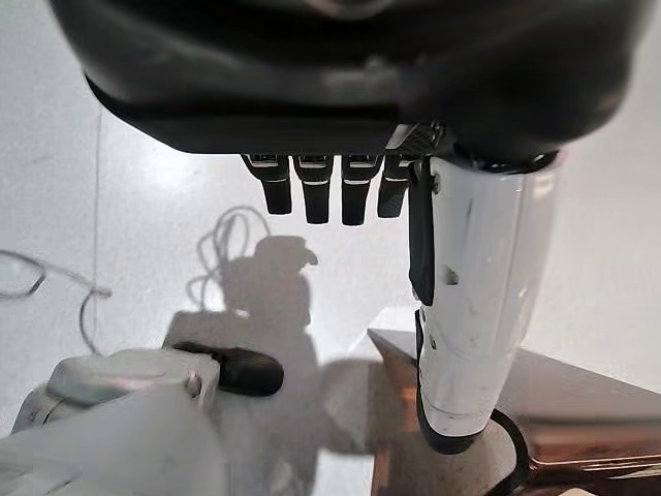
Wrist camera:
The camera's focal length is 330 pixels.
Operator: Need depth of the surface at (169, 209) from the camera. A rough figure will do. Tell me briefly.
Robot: The surface at (169, 209) sits 557 mm from the camera.
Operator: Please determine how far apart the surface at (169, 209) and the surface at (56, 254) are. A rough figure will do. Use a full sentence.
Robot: The actual distance between the surface at (169, 209) and the surface at (56, 254) is close to 176 mm.
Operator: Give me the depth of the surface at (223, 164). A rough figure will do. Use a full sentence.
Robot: In camera coordinates, the surface at (223, 164) has a depth of 591 mm.
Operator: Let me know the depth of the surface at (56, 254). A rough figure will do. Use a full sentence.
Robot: Measured from the camera, the surface at (56, 254) is 515 mm away.
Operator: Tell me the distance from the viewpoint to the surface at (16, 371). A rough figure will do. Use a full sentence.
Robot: The z-distance from the camera to the surface at (16, 371) is 479 mm.
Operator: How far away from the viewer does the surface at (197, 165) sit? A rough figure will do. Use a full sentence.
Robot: The distance from the camera to the surface at (197, 165) is 581 mm.
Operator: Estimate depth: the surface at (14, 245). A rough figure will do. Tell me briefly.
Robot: The surface at (14, 245) is at a depth of 508 mm.
